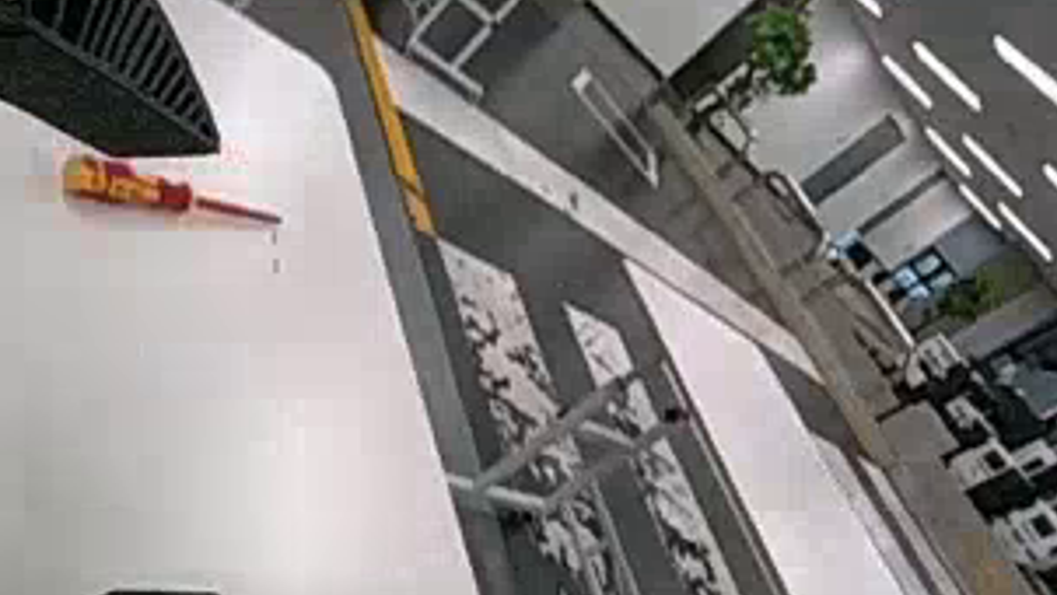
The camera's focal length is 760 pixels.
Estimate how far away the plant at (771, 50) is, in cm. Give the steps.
True span: about 84.0 cm
Endpoints: (771, 8), (771, 92)
Span in pixels = 92 - 8 = 84 px
Depth = focal length * true span / span in pixels = 760 * 84.0 / 84 = 760.0 cm
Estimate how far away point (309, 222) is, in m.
0.745
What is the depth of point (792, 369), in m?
5.854
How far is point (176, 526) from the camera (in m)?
0.446
